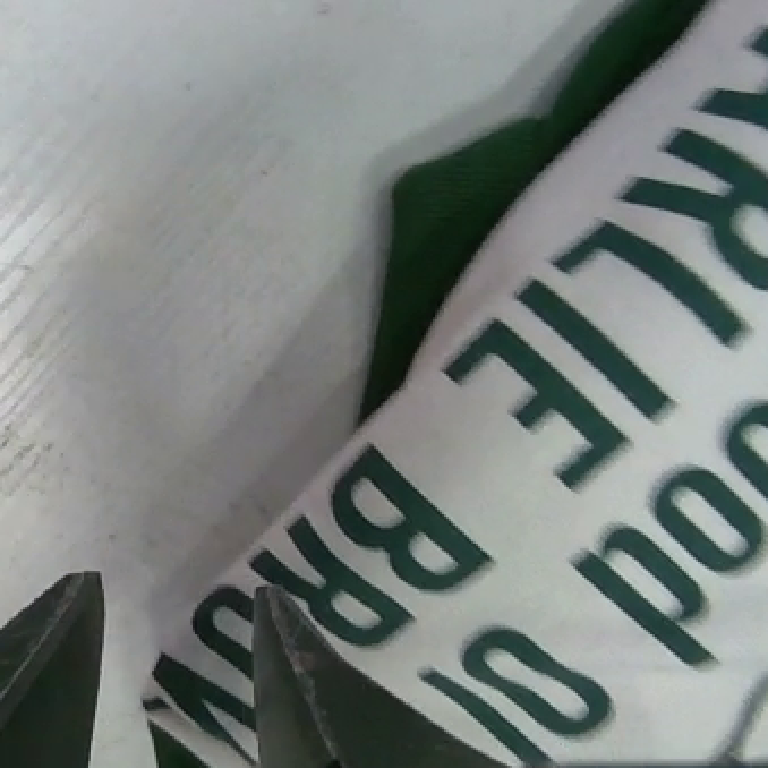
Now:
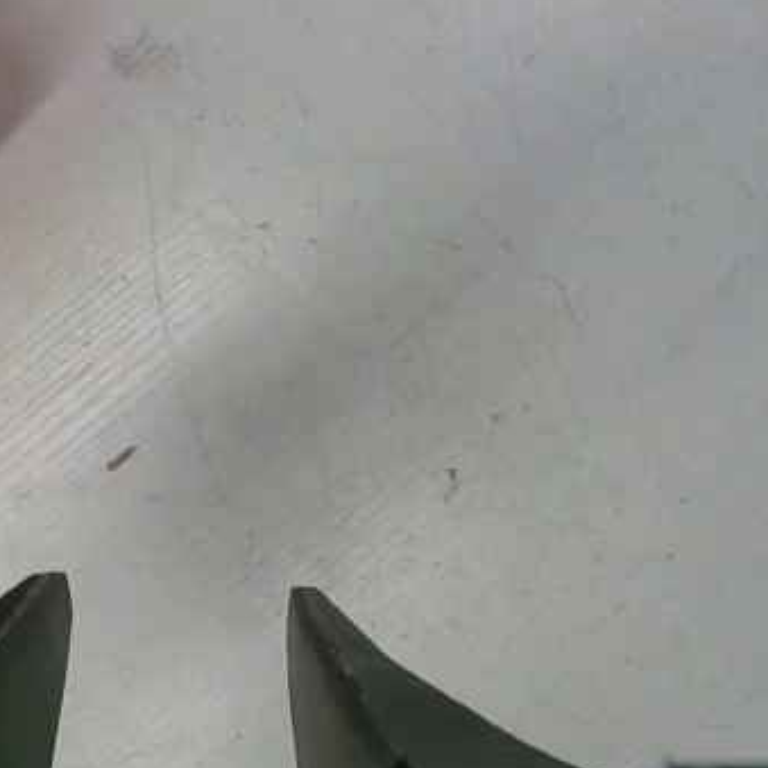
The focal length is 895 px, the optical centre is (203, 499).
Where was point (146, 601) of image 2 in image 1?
out of view
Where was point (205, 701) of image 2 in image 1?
out of view
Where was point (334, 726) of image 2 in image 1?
on the gripper
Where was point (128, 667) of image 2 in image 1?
out of view
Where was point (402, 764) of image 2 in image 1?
on the gripper
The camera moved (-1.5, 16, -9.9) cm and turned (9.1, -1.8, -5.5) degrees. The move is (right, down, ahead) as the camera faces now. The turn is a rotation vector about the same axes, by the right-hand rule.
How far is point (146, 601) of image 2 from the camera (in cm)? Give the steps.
In image 1: out of view, so can't triangulate
Estimated depth ≈ 31.5 cm
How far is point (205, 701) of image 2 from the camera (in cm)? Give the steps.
In image 1: out of view, so can't triangulate
Estimated depth ≈ 32.1 cm
